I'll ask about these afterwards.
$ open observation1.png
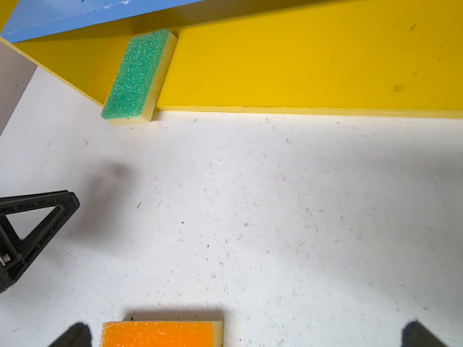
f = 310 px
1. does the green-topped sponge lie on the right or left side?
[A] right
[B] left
B
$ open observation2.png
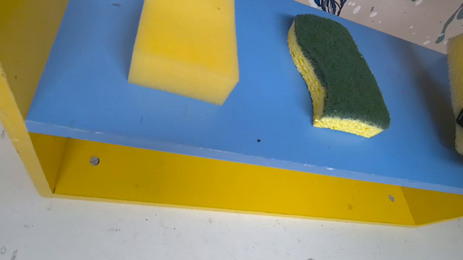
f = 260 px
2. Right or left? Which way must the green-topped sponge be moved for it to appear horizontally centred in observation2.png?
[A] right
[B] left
B
